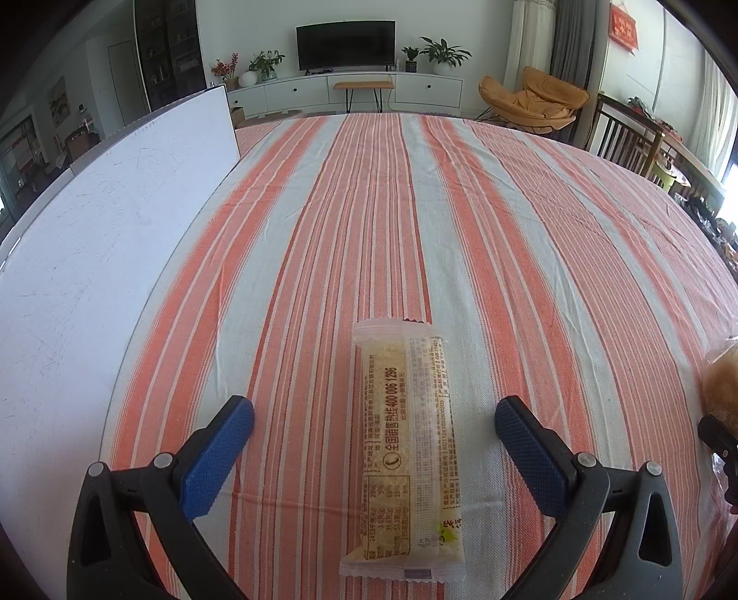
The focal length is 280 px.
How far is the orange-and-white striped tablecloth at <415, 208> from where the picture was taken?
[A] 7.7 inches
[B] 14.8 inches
A
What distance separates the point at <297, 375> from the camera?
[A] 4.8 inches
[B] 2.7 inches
A
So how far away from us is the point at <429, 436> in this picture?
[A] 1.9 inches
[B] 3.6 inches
B
